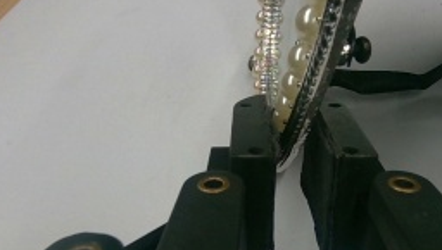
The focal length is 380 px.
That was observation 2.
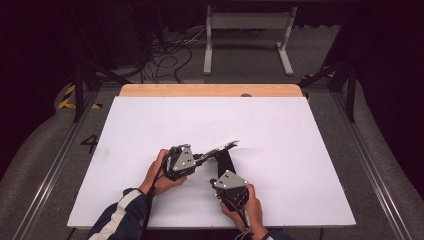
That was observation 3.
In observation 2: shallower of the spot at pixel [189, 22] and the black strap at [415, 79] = The black strap at [415, 79].
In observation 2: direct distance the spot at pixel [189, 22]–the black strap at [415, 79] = 144 millimetres.
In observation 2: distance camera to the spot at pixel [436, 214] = 63 millimetres.
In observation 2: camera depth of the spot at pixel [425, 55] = 163 millimetres.
